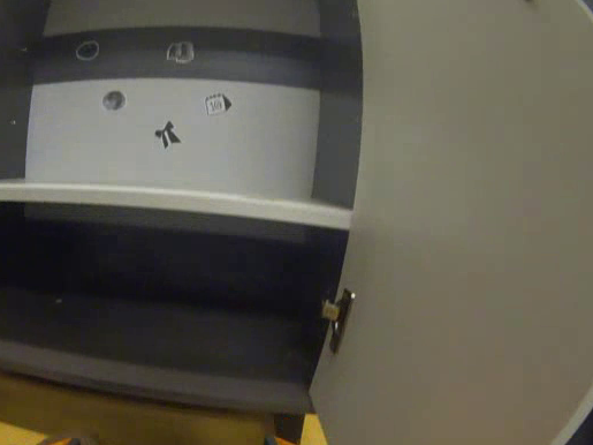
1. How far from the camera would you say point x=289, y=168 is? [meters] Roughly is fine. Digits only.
0.61
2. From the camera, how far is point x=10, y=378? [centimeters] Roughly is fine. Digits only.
36
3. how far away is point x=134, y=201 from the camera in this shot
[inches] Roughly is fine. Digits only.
12
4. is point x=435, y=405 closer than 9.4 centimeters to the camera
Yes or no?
no
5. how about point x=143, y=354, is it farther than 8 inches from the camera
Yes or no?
yes
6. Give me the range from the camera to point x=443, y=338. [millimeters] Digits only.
189
